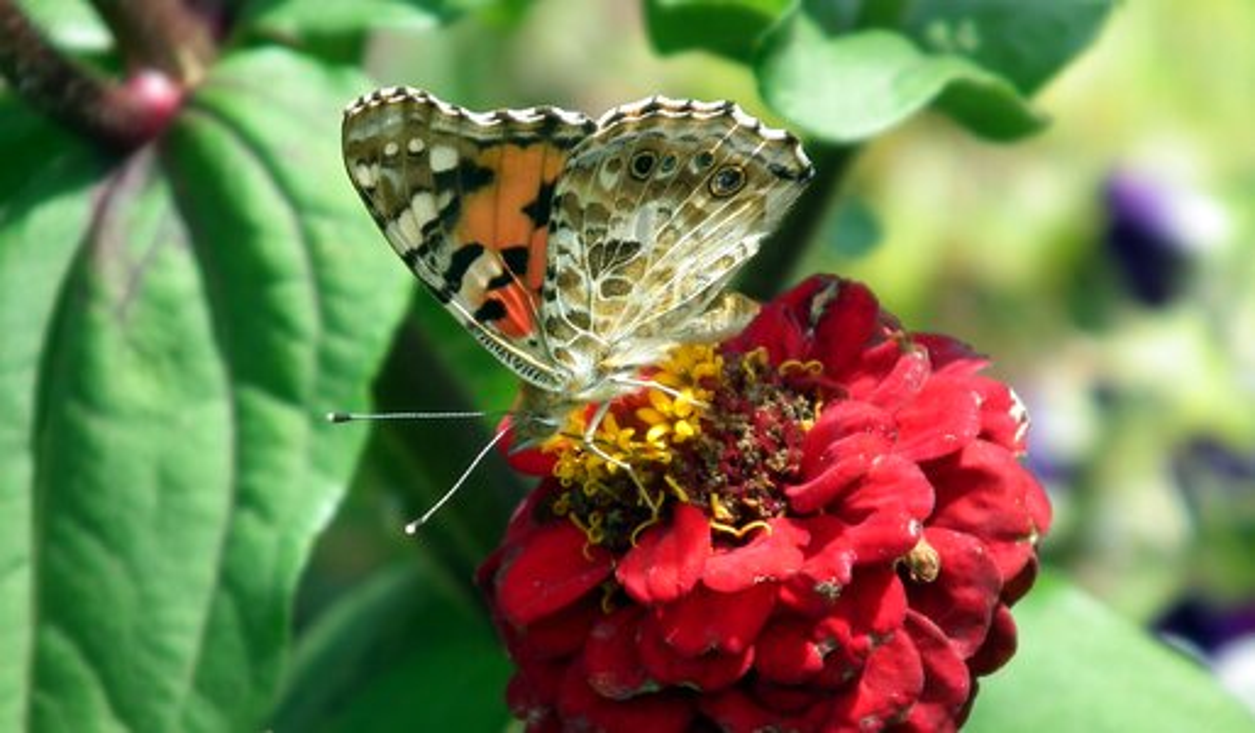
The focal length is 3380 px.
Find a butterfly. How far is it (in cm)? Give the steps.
Position in the image: (572, 230)
Opposite edges: (357, 191), (753, 250)
Apparent span = sqrt((753 - 357)^2 + (250 - 191)^2) = 400 px
Actual span: about 3.4 cm
Distance = focal length * actual span / apparent span = 3380 * 3.4 / 400 = 28.7 cm
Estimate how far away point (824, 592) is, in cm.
25.7
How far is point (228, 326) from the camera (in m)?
0.314
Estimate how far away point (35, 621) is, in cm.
30.9
